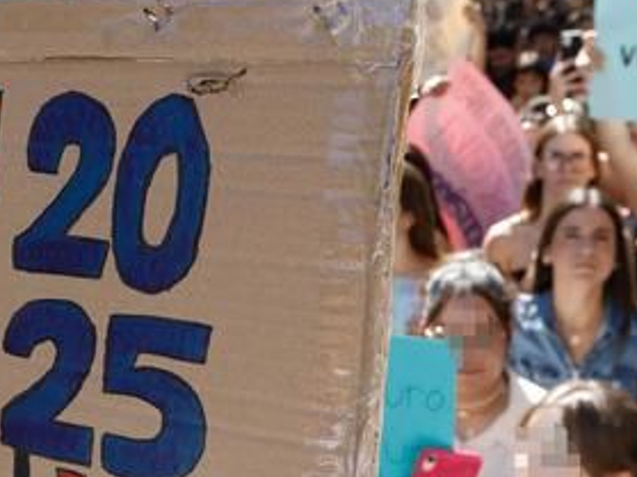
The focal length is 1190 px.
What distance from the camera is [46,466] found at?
44.7 inches

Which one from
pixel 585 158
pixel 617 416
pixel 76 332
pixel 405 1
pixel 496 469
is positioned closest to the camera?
pixel 405 1

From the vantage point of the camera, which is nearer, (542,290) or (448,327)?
(448,327)

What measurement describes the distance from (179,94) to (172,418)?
0.29 m

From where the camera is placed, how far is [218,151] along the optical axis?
103cm

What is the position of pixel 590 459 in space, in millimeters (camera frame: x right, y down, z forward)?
(483, 393, 2076)

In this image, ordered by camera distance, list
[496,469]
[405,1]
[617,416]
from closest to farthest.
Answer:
[405,1] → [617,416] → [496,469]

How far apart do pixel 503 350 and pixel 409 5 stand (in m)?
1.94

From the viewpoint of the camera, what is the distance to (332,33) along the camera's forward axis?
953 millimetres

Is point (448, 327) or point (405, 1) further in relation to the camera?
point (448, 327)

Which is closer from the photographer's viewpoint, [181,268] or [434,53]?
[181,268]

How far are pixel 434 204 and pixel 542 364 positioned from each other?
0.91 m

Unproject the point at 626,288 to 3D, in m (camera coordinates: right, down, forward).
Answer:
(0.82, 0.13, 3.16)

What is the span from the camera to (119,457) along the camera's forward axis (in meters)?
1.09

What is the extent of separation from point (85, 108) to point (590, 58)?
3.37m

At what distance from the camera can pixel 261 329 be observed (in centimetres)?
100

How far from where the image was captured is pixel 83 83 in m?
1.12

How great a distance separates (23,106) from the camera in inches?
46.0

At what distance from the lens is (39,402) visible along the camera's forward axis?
3.76ft

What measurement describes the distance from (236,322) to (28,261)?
0.87 feet

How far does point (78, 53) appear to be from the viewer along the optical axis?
112 cm

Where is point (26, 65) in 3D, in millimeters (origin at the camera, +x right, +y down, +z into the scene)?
(-282, -166, 1168)

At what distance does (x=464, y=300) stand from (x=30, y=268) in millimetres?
1707
